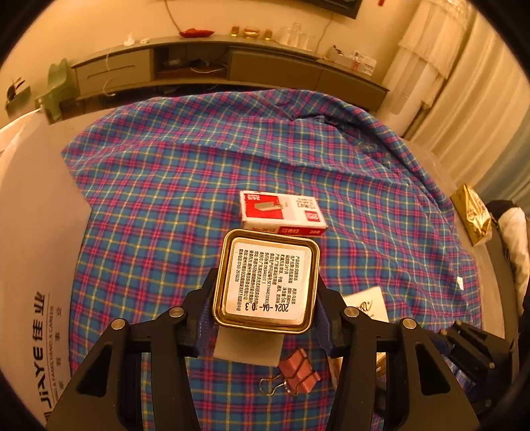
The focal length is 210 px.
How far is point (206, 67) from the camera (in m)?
1.026
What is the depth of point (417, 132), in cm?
127.1
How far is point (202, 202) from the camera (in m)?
0.182
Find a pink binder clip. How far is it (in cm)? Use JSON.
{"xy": [298, 368], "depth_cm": 11.0}
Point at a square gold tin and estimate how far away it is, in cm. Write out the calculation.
Location: (267, 282)
Edges: (218, 275), (316, 291)
Span in pixels = sqrt((316 - 218)**2 + (291 - 275)**2) = 99 px
Physical span ~ 4.5 cm
Depth = focal length * physical span / span in pixels = 210 * 4.5 / 99 = 9.5 cm
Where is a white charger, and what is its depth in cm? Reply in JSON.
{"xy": [247, 348], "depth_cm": 10.5}
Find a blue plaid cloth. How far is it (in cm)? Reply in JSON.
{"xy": [199, 172], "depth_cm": 20.4}
